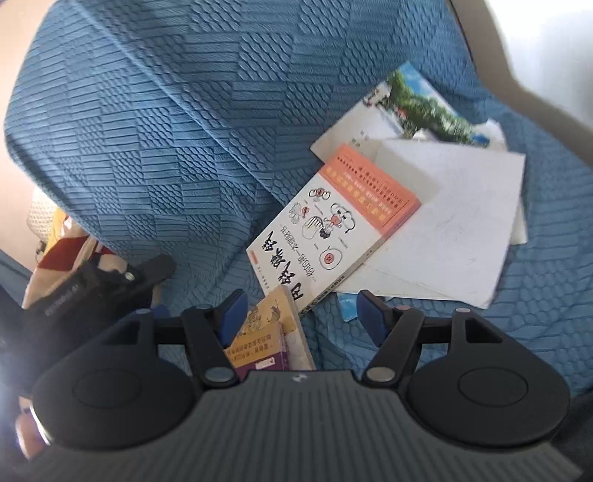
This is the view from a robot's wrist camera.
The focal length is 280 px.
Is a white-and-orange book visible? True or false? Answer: true
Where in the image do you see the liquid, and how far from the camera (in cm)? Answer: I can't spot any liquid.
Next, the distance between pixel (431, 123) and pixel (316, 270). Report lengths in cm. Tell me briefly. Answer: The estimated distance from pixel (316, 270) to pixel (431, 123) is 22.3 centimeters.
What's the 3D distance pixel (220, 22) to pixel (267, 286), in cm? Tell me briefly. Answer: distance from pixel (220, 22) to pixel (267, 286) is roughly 31.2 centimeters
